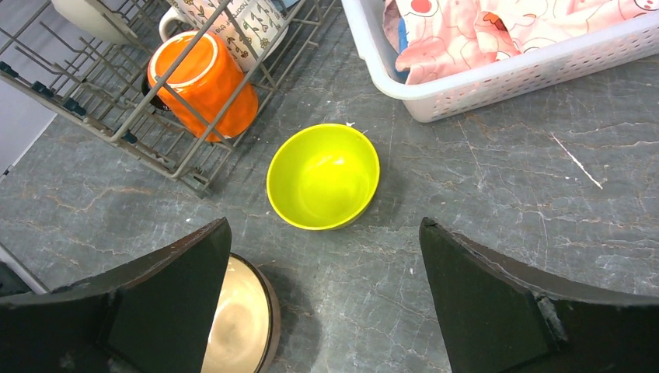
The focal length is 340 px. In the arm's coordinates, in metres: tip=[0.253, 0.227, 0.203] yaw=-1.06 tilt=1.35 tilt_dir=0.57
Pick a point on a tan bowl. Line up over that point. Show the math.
Tan bowl: pixel (243, 336)
Where the gripper would land: (380, 291)
Error right in the image ≈ -0.133 m
Error up in the image ≈ -0.038 m
Image right, in the arm's axes = (cos(yaw), sin(yaw)) = (cos(-1.06), sin(-1.06)) = (0.489, -0.872)
Image up, in the arm's axes = (-sin(yaw), cos(yaw)) = (0.872, 0.489)
Move = error right × image right + error up × image up = -0.133 × (0.489, -0.872) + (-0.038) × (0.872, 0.489) = (-0.098, 0.097) m
Target = tip + move = (0.253, 0.227) + (-0.098, 0.097) = (0.155, 0.324) m
Length of the move = √((-0.098)² + 0.097²) = 0.138 m
Lined up before the move (within 0.02 m)? 0.138 ≥ 0.02, so no
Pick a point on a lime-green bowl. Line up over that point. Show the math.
Lime-green bowl: pixel (323, 171)
Where the gripper would land: (380, 291)
Error right in the image ≈ -0.052 m
Error up in the image ≈ 0.130 m
Image right, in the arm's axes = (cos(yaw), sin(yaw)) = (cos(-1.06), sin(-1.06)) = (0.489, -0.872)
Image up, in the arm's axes = (-sin(yaw), cos(yaw)) = (0.872, 0.489)
Move = error right × image right + error up × image up = -0.052 × (0.489, -0.872) + 0.130 × (0.872, 0.489) = (0.088, 0.109) m
Target = tip + move = (0.253, 0.227) + (0.088, 0.109) = (0.341, 0.336) m
Length of the move = √(0.088² + 0.109²) = 0.140 m
Lined up before the move (within 0.02 m)? 0.140 ≥ 0.02, so no
